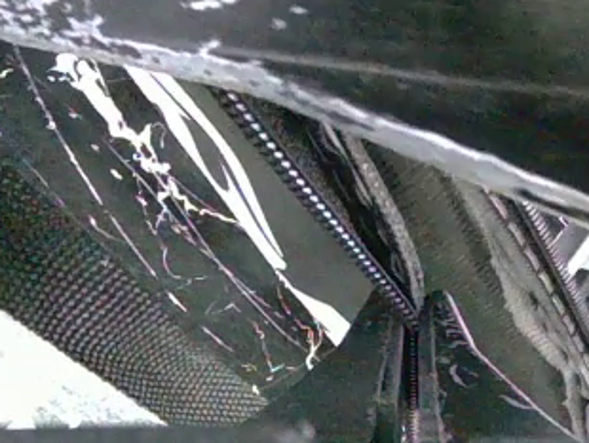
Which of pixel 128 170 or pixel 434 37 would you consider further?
pixel 128 170

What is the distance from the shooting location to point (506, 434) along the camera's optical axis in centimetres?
7.9

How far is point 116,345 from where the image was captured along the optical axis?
0.940ft

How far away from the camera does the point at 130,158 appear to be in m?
0.28

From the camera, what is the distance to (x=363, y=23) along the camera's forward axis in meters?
0.07

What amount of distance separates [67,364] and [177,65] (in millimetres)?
231

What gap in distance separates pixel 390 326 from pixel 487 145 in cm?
5.0

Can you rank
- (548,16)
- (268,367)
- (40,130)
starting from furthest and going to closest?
(268,367)
(40,130)
(548,16)

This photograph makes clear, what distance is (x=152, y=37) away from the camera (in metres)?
0.07

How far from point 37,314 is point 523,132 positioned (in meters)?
0.24

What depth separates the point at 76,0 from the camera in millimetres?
72

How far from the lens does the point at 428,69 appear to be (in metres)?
0.07

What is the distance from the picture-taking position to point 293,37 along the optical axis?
7.1 cm

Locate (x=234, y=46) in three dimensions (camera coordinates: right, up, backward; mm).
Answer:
(-5, 17, -72)

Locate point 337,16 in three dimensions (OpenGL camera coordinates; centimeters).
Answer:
(0.4, 1.9, -6.7)

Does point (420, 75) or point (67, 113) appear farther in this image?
point (67, 113)

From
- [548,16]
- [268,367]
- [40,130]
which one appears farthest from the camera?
[268,367]

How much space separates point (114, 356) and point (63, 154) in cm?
7.6

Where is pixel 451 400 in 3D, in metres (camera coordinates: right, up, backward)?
(0.019, -0.022, -0.090)

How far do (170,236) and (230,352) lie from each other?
53mm

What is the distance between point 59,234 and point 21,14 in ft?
0.67

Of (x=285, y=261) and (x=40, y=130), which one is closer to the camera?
(x=40, y=130)

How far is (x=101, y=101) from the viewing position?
0.28 meters
